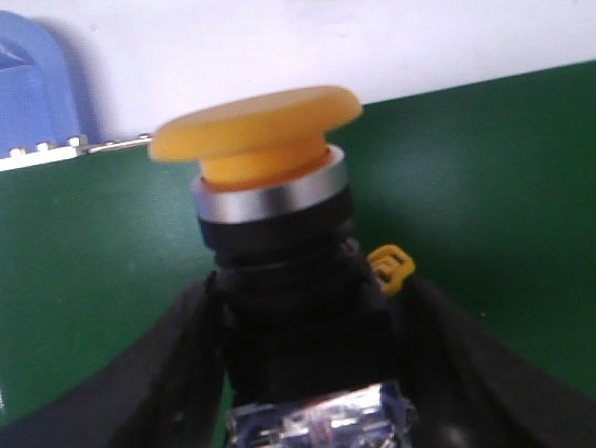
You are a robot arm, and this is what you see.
the camera and the button at [255, 136] less than 0.2 meters apart? Answer: yes
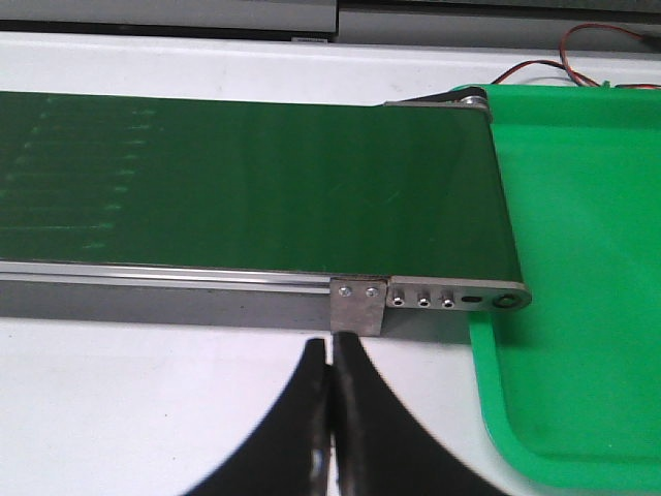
the camera and the surface at [647, 96] less than 0.9 meters apart? Answer: yes
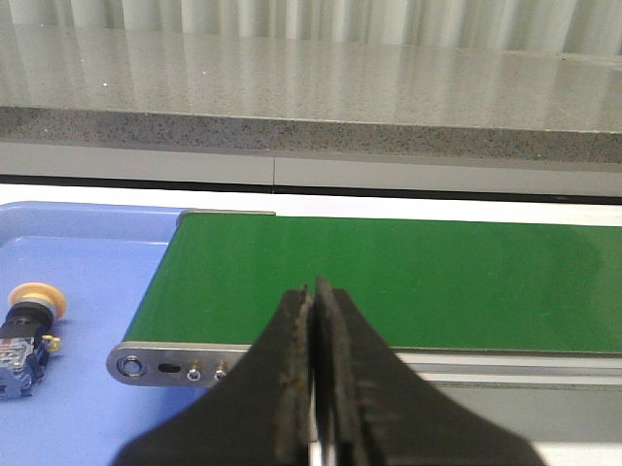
the camera and the blue tray at [87, 263] less than 0.6 meters apart? Answer: yes
